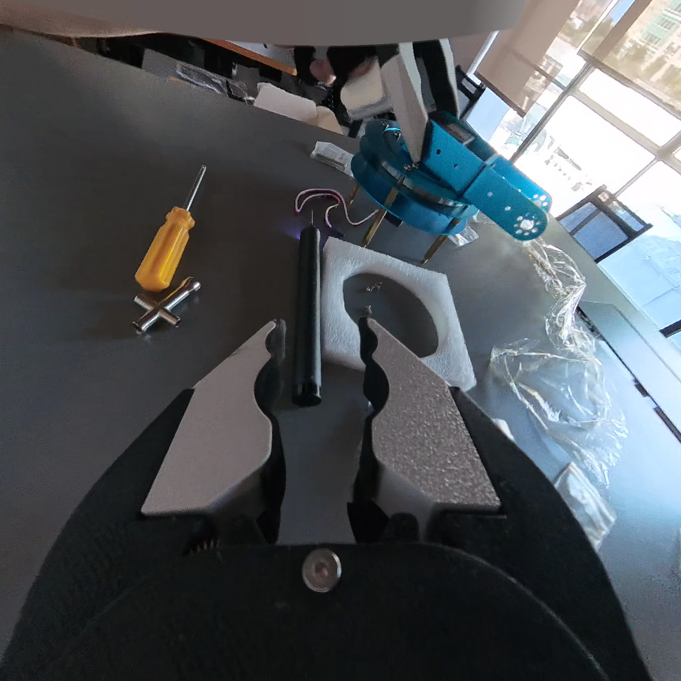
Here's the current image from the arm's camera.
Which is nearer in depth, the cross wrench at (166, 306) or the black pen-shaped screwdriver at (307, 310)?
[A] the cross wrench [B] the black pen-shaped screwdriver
[A] the cross wrench
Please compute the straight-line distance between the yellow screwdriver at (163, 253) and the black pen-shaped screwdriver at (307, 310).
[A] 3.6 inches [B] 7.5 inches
[A] 3.6 inches
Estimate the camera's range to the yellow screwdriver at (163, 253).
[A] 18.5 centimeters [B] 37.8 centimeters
[A] 18.5 centimeters
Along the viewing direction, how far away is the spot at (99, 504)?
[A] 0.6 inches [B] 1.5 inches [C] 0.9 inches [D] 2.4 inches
[D] 2.4 inches
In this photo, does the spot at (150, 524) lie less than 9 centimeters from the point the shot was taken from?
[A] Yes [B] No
[A] Yes
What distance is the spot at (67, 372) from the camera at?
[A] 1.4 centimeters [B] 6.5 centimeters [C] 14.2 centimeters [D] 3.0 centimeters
[C] 14.2 centimeters
